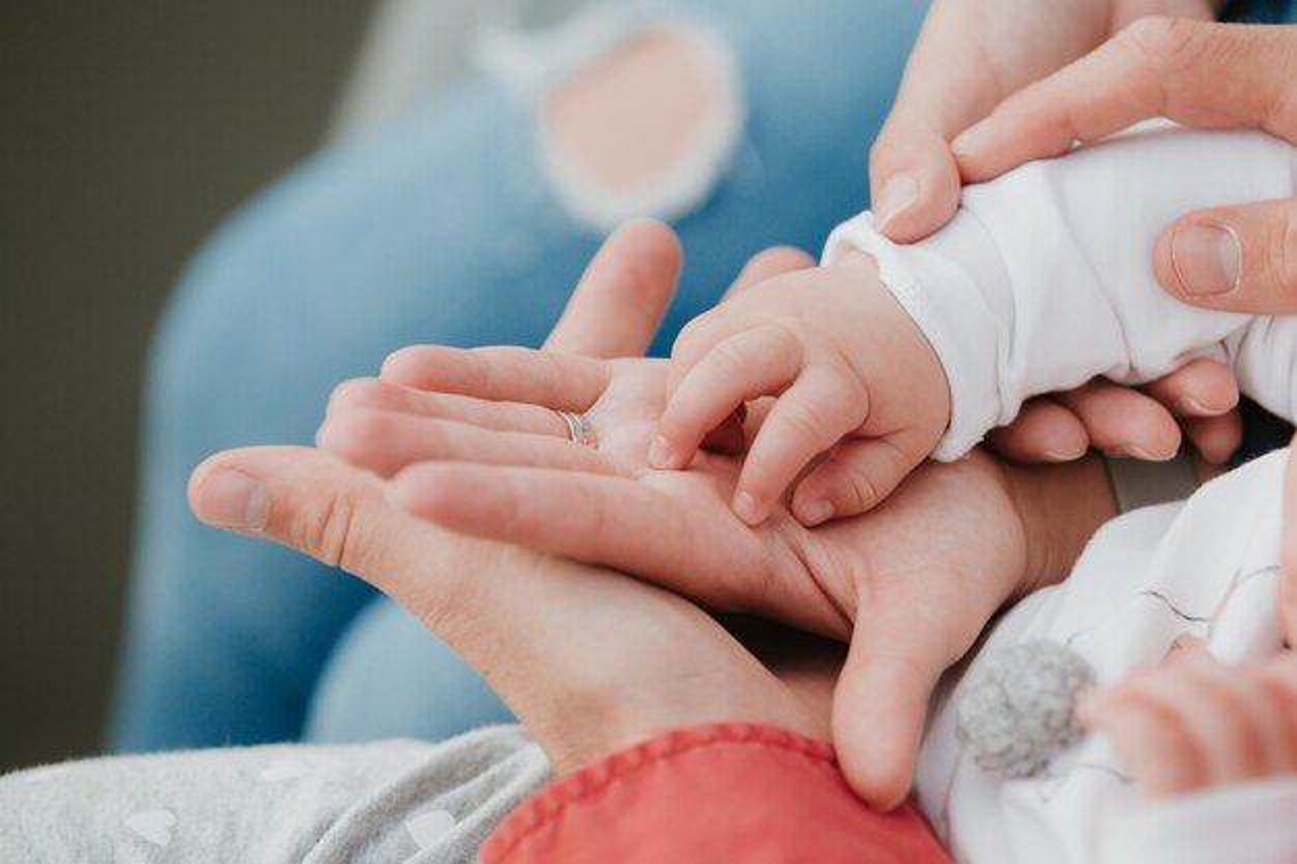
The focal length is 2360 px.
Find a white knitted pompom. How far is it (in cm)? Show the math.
Location: (1022, 707)
Endpoints: (976, 761), (1072, 651)
Span in the image = sqrt((1072 - 976)**2 + (761 - 651)**2) = 146 px
Physical span ~ 3.0 cm
Depth = focal length * physical span / span in the image = 2360 * 3.0 / 146 = 48.5 cm
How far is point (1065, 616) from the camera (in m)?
0.524
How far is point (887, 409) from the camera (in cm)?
52.3
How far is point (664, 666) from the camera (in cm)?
48.5
